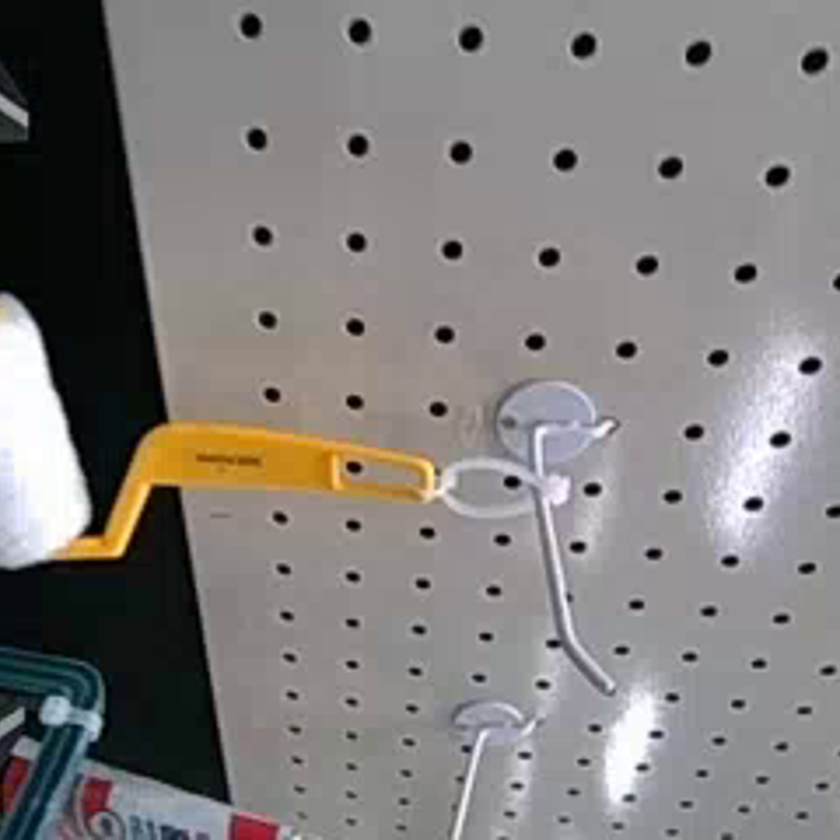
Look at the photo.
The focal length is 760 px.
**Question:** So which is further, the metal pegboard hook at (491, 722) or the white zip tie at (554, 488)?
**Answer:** the metal pegboard hook

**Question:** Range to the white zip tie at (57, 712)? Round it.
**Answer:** 0.24 m

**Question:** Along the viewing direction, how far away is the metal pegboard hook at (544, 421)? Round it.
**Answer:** 0.26 m

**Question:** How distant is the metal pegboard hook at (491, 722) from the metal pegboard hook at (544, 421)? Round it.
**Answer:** 0.17 m

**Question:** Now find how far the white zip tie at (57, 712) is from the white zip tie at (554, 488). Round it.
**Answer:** 0.17 m

